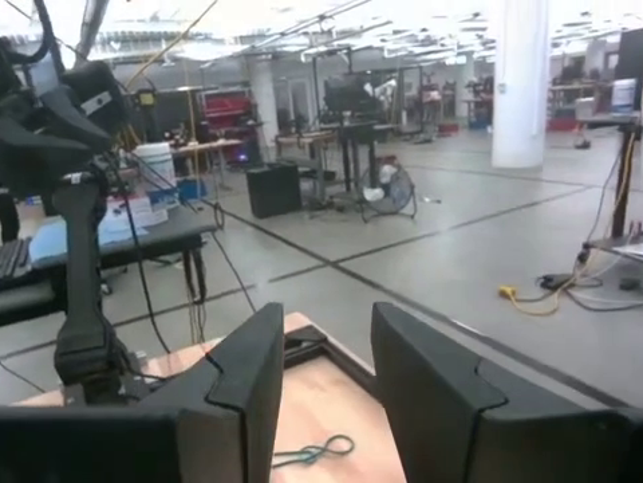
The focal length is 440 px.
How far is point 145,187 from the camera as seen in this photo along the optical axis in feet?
4.24

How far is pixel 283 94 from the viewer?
523.6 centimetres

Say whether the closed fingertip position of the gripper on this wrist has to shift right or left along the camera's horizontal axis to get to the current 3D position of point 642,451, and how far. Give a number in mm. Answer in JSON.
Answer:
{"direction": "right", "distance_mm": 25}

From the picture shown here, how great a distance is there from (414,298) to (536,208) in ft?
7.40

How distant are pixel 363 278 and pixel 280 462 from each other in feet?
9.11

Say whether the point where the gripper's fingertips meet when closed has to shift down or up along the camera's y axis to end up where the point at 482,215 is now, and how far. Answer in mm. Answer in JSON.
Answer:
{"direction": "up", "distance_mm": 277}

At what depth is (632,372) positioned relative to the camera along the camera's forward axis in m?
2.09

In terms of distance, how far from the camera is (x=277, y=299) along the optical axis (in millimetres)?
3085

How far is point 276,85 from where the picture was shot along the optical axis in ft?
17.07

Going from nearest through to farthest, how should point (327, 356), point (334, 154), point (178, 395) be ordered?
point (178, 395), point (327, 356), point (334, 154)

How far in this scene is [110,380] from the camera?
23.89 inches

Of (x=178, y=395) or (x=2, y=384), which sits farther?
(x=2, y=384)

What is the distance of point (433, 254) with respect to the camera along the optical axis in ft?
12.03

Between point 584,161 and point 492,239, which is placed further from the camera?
point 584,161

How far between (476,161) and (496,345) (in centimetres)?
384.7

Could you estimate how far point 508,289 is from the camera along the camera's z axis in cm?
294.1

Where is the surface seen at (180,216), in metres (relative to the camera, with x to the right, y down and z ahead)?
(-0.435, -0.076, 1.304)

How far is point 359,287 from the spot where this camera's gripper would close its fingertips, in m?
3.09

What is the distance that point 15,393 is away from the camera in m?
2.14

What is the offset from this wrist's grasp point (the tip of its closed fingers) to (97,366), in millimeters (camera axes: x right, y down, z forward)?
(-317, 157, 474)

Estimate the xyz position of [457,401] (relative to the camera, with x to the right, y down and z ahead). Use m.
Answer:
(0.020, 0.024, 0.066)

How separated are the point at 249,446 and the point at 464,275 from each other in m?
3.33

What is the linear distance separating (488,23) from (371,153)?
2.26 meters

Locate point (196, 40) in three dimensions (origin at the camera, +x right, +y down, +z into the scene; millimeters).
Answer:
(-1418, -2260, 4801)

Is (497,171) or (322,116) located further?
(497,171)

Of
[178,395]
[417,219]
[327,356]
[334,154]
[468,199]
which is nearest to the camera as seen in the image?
[178,395]

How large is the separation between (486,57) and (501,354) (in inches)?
182.19
